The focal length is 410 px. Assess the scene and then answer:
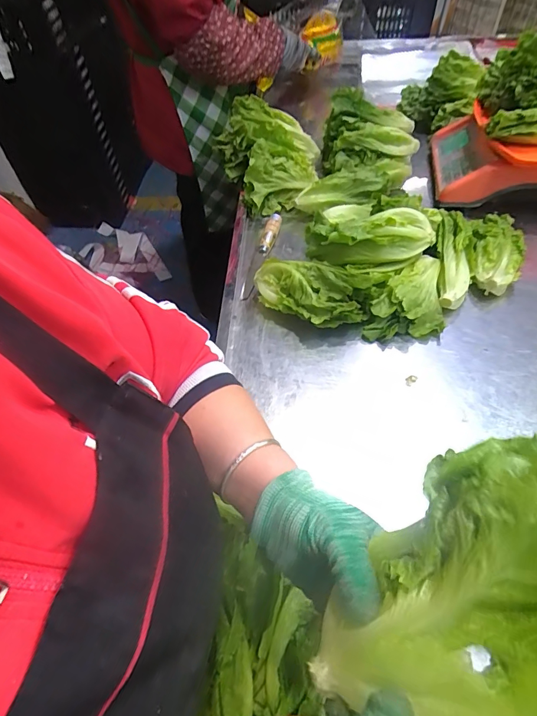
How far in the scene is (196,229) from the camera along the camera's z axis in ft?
4.411

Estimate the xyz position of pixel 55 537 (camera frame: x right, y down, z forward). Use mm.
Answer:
(-107, 90, 203)

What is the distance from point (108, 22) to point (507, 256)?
1990mm

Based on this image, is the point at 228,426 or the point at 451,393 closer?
the point at 228,426

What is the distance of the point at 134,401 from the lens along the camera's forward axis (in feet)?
0.817

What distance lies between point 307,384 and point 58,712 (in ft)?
1.441

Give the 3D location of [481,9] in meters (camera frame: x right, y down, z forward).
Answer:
(1.032, -1.685, 1.964)

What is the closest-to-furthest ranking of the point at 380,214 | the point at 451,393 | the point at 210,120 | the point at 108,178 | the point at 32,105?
the point at 451,393
the point at 380,214
the point at 210,120
the point at 32,105
the point at 108,178

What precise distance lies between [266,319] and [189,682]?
18.98 inches

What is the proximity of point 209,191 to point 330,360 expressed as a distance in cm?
82.4

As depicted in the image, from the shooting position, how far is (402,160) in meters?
0.816

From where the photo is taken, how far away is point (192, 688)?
24.4 centimetres

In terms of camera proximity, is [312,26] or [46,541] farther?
[312,26]

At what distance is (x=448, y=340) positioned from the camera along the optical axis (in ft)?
2.033

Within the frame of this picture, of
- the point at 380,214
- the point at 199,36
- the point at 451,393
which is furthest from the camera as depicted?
the point at 199,36

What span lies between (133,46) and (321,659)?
1152 mm

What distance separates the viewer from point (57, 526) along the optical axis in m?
0.202

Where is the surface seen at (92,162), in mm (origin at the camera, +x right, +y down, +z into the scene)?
(-796, -884, 1834)

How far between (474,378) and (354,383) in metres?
0.167

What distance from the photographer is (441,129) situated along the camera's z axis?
91.5cm

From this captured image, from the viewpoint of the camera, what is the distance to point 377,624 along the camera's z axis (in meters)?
0.214

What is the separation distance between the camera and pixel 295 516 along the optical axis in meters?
0.271

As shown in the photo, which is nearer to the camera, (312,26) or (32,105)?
(312,26)
